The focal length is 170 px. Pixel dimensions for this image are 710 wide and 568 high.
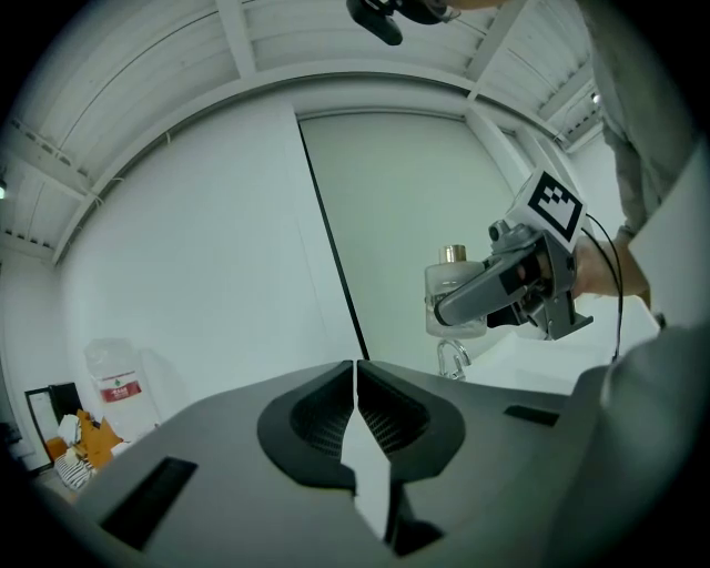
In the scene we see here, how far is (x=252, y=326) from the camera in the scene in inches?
20.86

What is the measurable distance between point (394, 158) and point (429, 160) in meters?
0.265

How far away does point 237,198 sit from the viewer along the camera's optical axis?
1.946ft

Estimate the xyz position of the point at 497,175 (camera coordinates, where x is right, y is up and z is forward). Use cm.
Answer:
(120.9, 89.8, 101.8)

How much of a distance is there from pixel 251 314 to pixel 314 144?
102.8 cm

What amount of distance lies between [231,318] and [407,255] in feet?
2.637

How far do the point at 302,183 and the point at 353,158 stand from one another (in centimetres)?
45.5

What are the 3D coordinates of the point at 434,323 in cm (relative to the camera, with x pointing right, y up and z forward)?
(7.7, -4.1, 15.1)

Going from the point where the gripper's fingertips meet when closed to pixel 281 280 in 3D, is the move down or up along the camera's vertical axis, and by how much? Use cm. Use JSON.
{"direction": "up", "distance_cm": 5.9}

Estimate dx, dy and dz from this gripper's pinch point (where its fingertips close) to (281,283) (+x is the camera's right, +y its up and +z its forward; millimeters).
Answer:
(-265, 47, 450)

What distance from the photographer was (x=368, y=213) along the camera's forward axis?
80.9 centimetres

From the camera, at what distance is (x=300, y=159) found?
644mm

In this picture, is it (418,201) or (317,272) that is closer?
(317,272)

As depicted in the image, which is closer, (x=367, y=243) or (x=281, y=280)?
(x=281, y=280)

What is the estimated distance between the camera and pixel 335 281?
577 mm

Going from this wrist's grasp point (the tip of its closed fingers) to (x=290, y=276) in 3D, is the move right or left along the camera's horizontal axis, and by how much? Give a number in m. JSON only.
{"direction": "left", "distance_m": 0.234}

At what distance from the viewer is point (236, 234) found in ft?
1.871

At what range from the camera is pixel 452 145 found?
99.7cm

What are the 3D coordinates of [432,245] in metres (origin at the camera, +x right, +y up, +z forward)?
(0.404, 0.188, 0.818)

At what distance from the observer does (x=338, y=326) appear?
0.557 metres

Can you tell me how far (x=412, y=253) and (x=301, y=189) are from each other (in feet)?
1.922

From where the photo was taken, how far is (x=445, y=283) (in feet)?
0.495

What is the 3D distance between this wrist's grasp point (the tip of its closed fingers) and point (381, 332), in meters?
0.643

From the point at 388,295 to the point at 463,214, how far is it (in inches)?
27.84

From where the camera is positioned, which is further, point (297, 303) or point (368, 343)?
point (368, 343)
